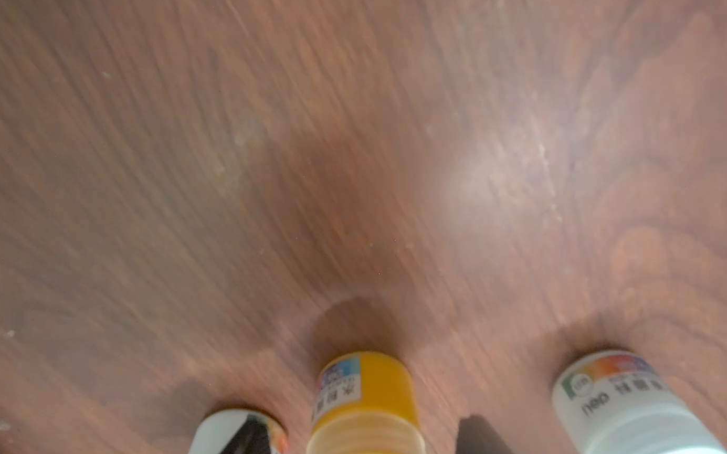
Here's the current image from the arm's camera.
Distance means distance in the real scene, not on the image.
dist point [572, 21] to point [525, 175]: 3.3 cm
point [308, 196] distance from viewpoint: 9.2 cm
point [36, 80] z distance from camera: 7.9 cm
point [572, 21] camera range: 7.6 cm
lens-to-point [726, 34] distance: 7.7 cm
